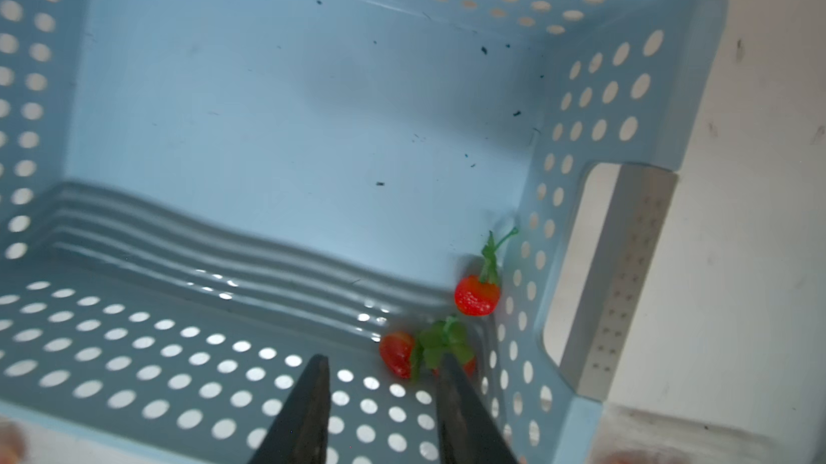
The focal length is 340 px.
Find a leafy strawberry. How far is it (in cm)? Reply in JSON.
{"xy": [476, 290], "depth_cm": 18.5}
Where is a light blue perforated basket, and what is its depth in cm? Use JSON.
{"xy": [283, 87], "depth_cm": 19.5}
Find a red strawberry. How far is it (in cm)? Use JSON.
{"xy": [396, 346], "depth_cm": 19.2}
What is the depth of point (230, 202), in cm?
20.1
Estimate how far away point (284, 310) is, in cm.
20.5
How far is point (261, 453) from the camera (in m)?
0.063
